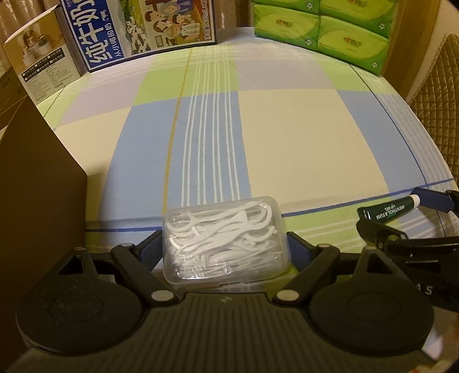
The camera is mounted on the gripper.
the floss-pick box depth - 13.5 cm.
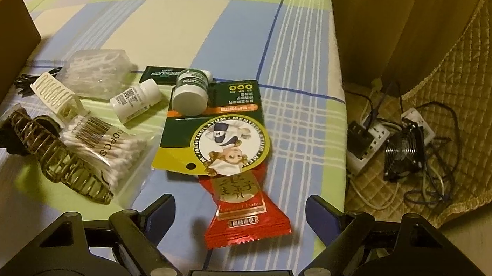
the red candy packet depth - 16.0 cm.
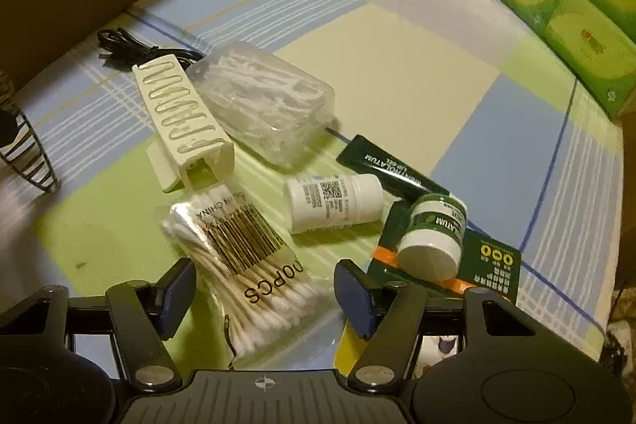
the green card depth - 18.1 cm.
